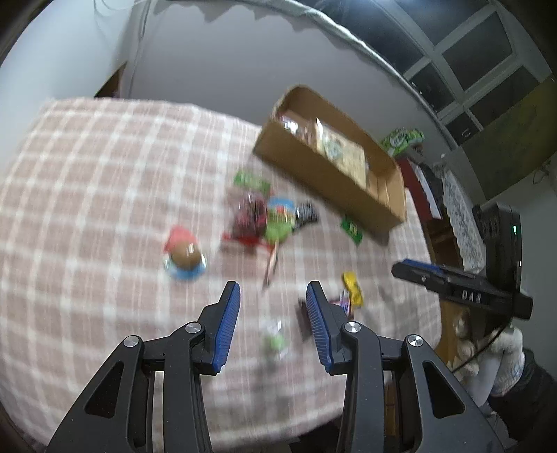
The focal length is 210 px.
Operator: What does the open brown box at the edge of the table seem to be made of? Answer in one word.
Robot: Cardboard
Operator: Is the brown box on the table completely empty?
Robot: No, it has items inside.
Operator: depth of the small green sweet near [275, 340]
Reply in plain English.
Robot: 7.7 inches or so.
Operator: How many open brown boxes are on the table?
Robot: There is one open brown box on the table.
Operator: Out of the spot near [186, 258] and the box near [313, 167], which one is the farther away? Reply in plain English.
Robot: The box, I'd say.
